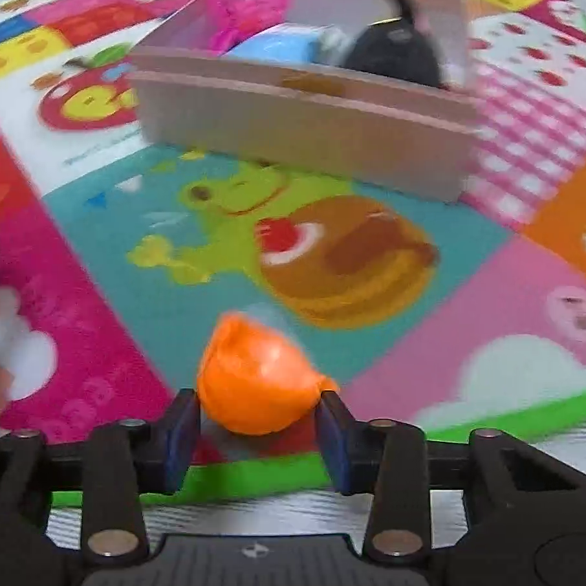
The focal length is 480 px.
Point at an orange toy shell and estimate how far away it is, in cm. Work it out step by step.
Position in the image: (258, 387)
Edge pixels: (222, 425), (288, 340)
Size in the image = √((288 − 222)² + (425 − 340)²) = 108 px
Actual size ≈ 3.1 cm
Depth = focal length × actual size ÷ size in the image = 480 × 3.1 ÷ 108 = 13.8 cm
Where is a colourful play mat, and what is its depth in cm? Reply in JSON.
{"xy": [378, 264], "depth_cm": 22.7}
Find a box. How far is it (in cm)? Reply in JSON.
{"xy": [301, 128], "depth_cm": 25.1}
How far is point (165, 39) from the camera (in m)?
0.28
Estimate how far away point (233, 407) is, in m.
0.13
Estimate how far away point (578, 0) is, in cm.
58.0
